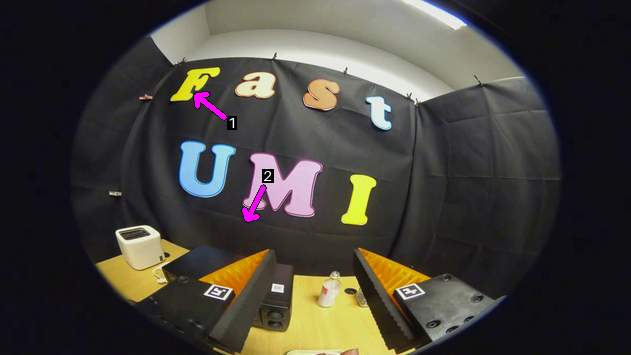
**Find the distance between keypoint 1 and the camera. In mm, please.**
716 millimetres

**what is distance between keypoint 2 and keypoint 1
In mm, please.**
893 millimetres

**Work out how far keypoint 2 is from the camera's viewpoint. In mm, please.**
765 millimetres

